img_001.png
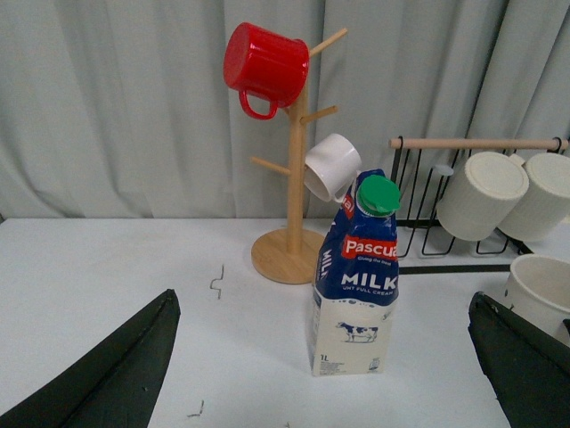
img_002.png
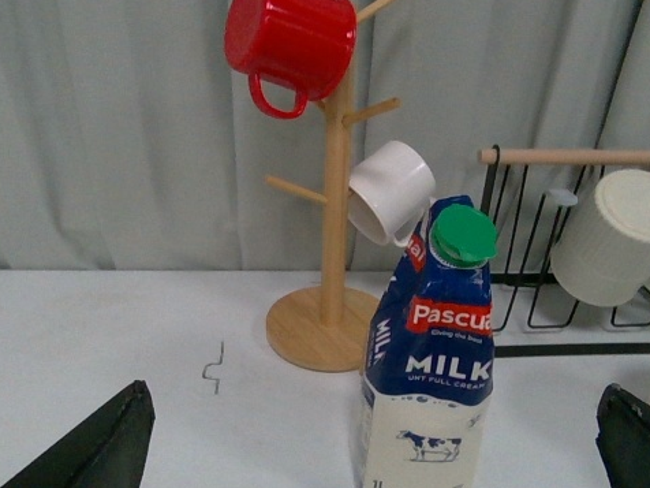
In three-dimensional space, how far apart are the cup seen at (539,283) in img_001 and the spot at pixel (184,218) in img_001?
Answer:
It comes to 53.0 cm.
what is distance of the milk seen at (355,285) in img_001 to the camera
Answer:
Looks like 29.5 cm.
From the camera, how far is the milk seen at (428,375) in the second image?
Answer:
That's 29.1 cm.
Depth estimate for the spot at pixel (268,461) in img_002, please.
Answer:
Roughly 39.5 cm from the viewpoint.
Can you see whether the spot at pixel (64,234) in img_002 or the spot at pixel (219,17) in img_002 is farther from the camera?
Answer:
The spot at pixel (64,234) in img_002 sits farther back.
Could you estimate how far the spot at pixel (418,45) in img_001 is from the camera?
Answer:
47.3 cm from the camera.
